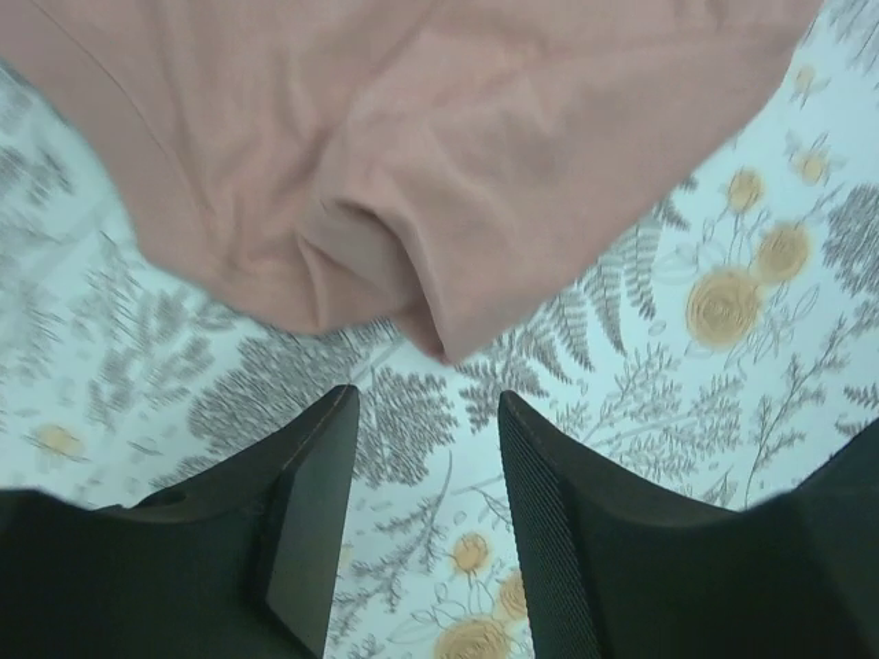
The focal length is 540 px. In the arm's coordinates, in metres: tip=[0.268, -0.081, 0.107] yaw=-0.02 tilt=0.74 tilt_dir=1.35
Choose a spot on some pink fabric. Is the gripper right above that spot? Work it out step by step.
Pink fabric: at (422, 164)
Going straight down, the gripper lands at: (387, 343)
Error right in the image ≈ 0.005 m
Error up in the image ≈ 0.067 m
Image right, in the arm's axes = (cos(yaw), sin(yaw)) = (cos(-0.02), sin(-0.02)) = (1.000, -0.020)
Image up, in the arm's axes = (-sin(yaw), cos(yaw)) = (0.020, 1.000)
Move = error right · image right + error up · image up = 0.005 · (1.000, -0.020) + 0.067 · (0.020, 1.000) = (0.006, 0.067) m
New position = tip + move = (0.268, -0.081) + (0.006, 0.067) = (0.274, -0.014) m
Length of the move = √(0.006² + 0.067²) = 0.067 m
Lined up (within 0.02 m)? 0.067 ≥ 0.02, so no
